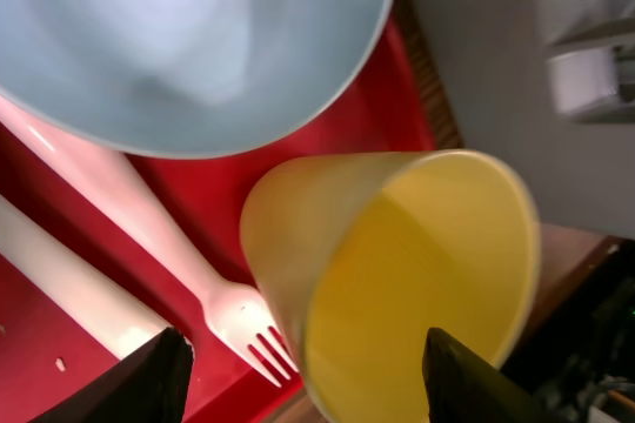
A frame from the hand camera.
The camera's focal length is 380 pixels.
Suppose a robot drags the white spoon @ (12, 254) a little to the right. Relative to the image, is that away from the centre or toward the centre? toward the centre
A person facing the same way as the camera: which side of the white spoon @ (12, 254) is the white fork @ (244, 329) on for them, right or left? right
